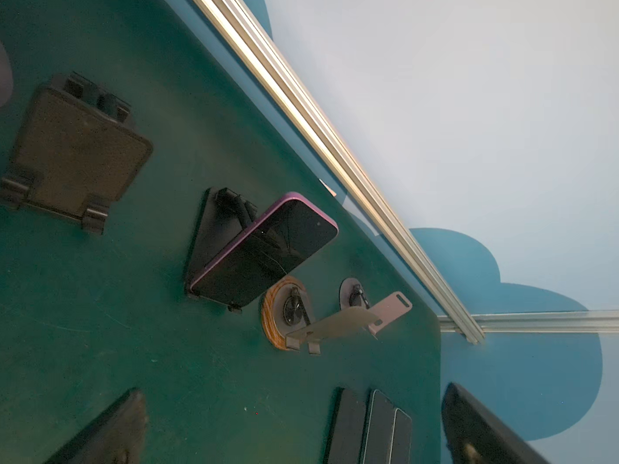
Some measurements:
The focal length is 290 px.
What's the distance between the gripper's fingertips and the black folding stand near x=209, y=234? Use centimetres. 25.9 centimetres
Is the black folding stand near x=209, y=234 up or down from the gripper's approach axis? down
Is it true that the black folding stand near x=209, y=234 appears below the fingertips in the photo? no
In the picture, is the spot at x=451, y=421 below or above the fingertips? below
